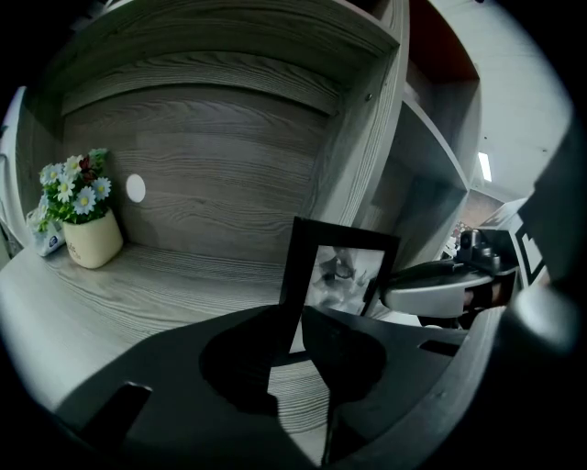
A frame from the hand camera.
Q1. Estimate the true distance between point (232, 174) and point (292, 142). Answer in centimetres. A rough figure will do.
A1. 10 centimetres.

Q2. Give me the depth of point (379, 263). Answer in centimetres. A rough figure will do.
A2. 12 centimetres.

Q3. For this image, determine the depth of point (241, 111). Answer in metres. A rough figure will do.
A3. 0.15 metres.

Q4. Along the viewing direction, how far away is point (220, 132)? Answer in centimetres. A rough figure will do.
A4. 16 centimetres.

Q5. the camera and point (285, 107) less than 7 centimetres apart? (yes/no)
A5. No.

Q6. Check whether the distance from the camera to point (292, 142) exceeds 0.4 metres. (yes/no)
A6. No.

